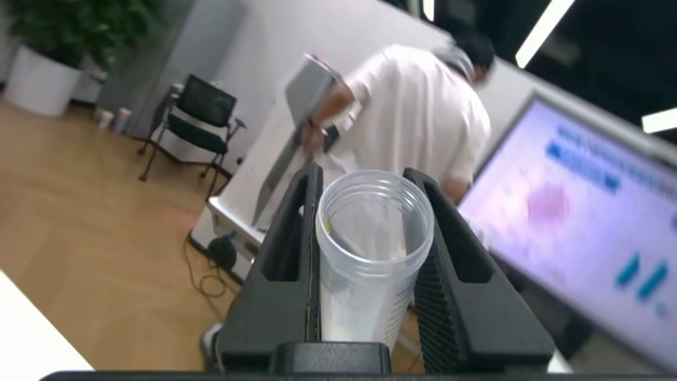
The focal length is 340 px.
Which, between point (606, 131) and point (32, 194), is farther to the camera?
point (606, 131)

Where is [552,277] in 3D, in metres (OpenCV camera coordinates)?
(1.534, 0.590, 2.407)

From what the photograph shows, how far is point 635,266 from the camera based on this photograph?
2.254 meters

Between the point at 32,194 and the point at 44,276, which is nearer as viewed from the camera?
the point at 44,276

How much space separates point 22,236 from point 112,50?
164.6 cm

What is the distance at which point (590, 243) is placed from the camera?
7.650ft

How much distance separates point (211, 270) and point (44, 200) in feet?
2.880

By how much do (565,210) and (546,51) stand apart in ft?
6.126

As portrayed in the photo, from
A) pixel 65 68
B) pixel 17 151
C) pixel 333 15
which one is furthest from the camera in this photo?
pixel 333 15

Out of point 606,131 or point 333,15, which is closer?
point 606,131

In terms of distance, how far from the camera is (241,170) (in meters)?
2.038

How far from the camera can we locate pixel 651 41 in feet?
10.223

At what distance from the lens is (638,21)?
311.9cm

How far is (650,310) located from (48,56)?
4505mm

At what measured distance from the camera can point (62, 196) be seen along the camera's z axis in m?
1.800

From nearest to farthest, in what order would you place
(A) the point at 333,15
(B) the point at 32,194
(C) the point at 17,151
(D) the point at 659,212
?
(B) the point at 32,194 < (C) the point at 17,151 < (D) the point at 659,212 < (A) the point at 333,15

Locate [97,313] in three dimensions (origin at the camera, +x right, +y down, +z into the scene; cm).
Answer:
(-90.2, 45.3, 128.8)

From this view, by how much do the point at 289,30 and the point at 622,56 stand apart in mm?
3166

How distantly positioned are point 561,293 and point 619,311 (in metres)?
0.354

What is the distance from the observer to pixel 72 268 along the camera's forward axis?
1.416 meters

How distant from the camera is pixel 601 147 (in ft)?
7.496

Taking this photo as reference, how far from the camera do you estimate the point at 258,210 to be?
2.023m

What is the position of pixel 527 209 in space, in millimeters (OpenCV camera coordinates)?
(1376, 106, 2452)
